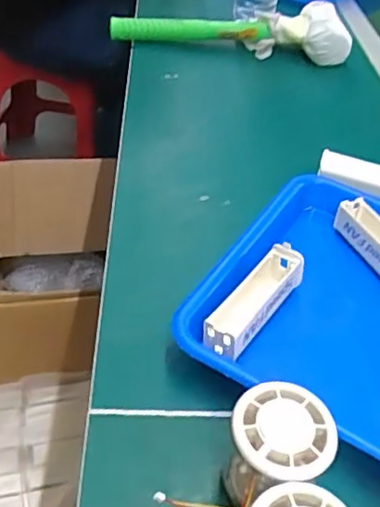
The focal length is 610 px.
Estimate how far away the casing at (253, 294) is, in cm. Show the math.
Edges: (295, 250), (211, 349)
Real span ≈ 9.7 cm
Span in the image = √((295 - 211)² + (349 - 250)²) = 130 px
Depth = focal length · real span / span in the image = 610 · 9.7 / 130 = 45.5 cm
